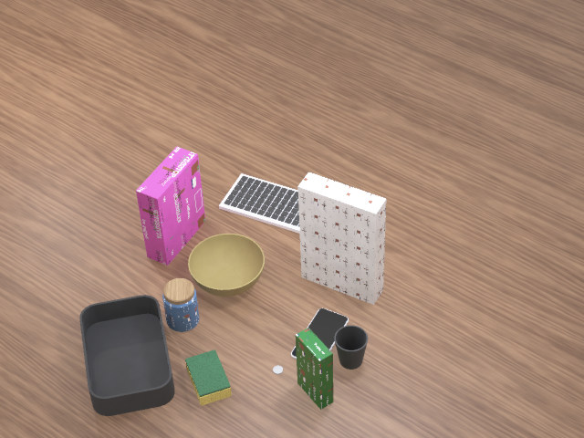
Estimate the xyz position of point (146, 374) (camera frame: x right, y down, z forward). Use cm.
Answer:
(-33.0, 35.3, 278.3)

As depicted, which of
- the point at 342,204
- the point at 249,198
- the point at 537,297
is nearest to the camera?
the point at 342,204

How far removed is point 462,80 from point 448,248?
65.5 centimetres

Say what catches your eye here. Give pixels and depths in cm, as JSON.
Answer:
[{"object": "bin", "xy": [126, 355], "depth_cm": 282.3}, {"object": "bowl", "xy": [226, 264], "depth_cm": 300.8}]

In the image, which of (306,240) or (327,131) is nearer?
(306,240)

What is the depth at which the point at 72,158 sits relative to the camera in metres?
3.30

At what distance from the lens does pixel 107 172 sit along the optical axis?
3262mm

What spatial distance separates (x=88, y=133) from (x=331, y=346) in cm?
100.5

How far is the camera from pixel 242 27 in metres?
3.69

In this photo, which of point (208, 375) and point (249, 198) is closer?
point (208, 375)

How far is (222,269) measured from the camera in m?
3.00

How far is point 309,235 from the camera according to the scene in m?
2.85

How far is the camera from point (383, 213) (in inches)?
107.82

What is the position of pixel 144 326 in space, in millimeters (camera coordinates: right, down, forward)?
(-346, 252, 2883)

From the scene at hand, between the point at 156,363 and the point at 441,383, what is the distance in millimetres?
647

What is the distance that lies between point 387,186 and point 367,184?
5.2 centimetres

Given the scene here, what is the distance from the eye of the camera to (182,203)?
297.1 cm

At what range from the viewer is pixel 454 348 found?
9.226ft
